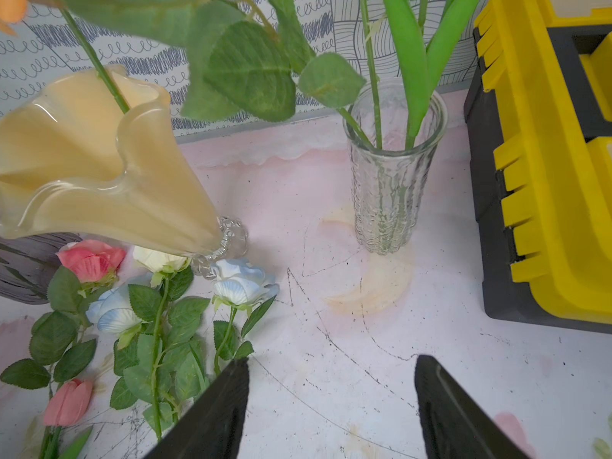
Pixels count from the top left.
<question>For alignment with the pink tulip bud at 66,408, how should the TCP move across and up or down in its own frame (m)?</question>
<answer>left by 0.307; down by 0.225</answer>
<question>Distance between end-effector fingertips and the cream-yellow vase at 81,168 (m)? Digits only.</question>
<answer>0.290</answer>
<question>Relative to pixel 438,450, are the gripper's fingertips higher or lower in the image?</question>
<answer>higher</answer>
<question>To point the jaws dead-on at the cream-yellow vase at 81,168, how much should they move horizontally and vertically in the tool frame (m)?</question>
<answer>left by 0.233; up by 0.025</answer>
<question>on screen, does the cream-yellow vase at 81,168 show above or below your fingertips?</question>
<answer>above</answer>
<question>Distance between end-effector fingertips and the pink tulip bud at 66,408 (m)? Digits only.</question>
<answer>0.397</answer>
